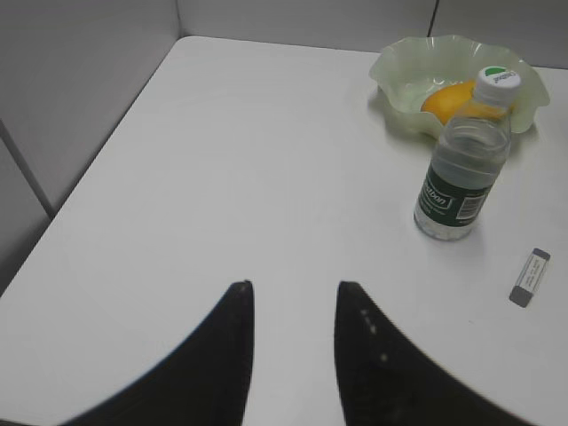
- If I'm looking through this camera, how far away is point [102, 216]? No need to be exact. Spell it out.
- four hundred fifty-nine millimetres
- At what distance from the camera does point [17, 35] appear? No need to be exact. Spell it out.
- three hundred seventy-seven millimetres
- How much more distant from the viewpoint is point [14, 70] than point [187, 390]? No need to be exact. Spell it out.
- three hundred eleven millimetres
